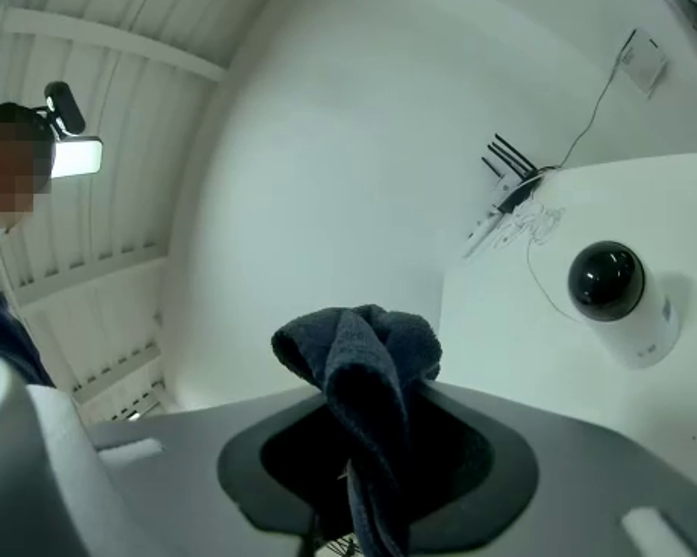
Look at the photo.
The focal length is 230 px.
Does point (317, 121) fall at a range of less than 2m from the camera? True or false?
True.

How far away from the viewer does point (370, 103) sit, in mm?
About 951mm.

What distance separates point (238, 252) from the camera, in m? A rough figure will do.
About 1.57m.

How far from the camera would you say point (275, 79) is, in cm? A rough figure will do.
About 109cm.

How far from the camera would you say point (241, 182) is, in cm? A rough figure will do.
About 139cm.

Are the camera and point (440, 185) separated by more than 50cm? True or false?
True.

